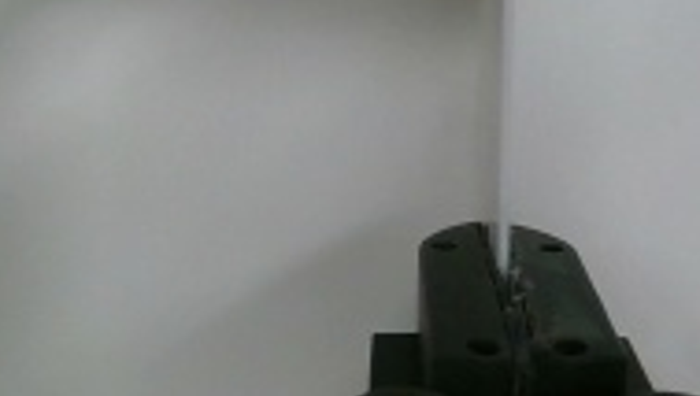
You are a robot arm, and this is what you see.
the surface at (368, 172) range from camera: 19 cm.
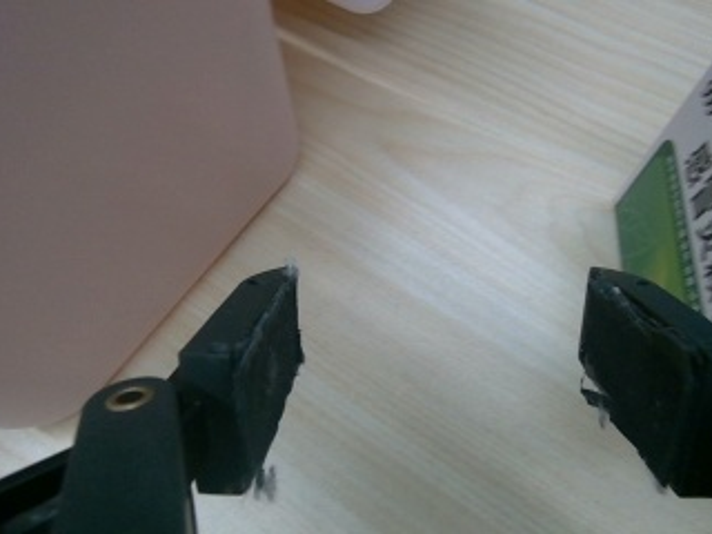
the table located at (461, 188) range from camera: 20 cm.
